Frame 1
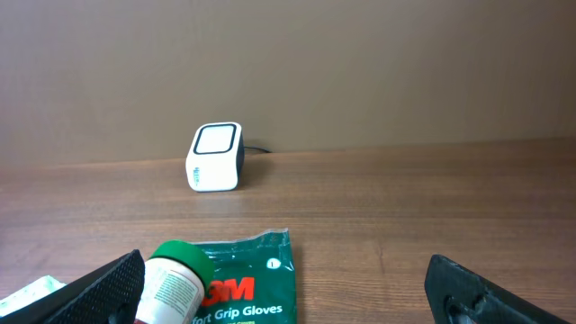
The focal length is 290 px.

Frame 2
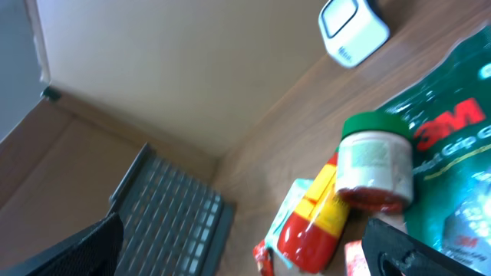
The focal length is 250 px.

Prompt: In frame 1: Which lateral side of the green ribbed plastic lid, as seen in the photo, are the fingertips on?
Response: right

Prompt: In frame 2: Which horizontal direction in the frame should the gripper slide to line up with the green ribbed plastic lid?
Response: right

